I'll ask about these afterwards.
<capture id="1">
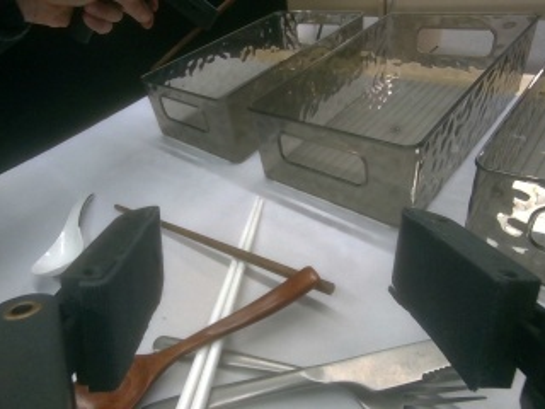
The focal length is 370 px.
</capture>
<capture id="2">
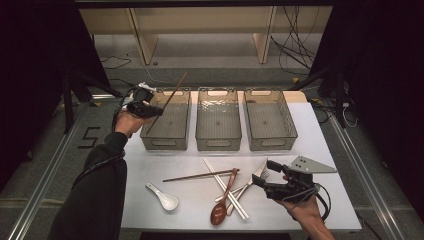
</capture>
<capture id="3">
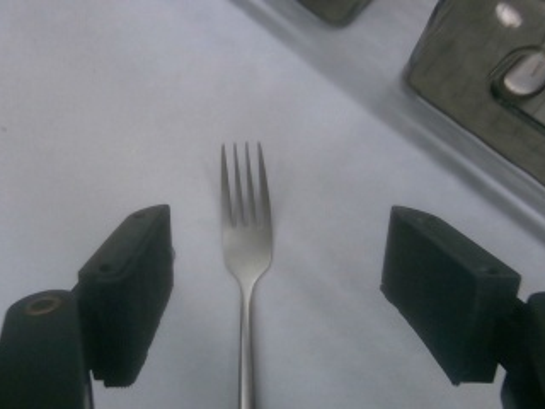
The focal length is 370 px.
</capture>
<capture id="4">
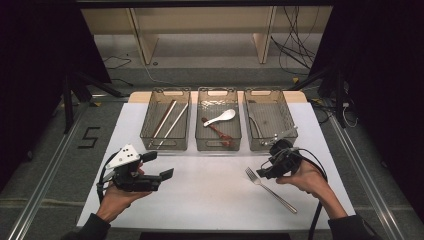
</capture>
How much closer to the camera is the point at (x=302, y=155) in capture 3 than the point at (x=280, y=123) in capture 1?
120mm.
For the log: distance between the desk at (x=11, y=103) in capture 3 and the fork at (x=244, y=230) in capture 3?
Roughly 153mm.
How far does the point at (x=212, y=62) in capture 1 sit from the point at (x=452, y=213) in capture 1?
Roughly 365mm.
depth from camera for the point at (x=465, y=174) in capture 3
Roughly 181mm.
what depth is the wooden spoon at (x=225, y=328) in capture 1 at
Roughly 228mm.
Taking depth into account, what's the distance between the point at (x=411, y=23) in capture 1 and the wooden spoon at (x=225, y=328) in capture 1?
Roughly 409mm.
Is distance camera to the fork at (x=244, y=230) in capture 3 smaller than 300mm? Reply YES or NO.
YES.
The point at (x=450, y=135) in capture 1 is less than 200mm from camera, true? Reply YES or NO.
NO.
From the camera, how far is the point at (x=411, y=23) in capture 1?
Roughly 445mm.
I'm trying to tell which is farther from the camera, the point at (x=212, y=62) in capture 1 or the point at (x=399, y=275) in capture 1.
The point at (x=212, y=62) in capture 1.
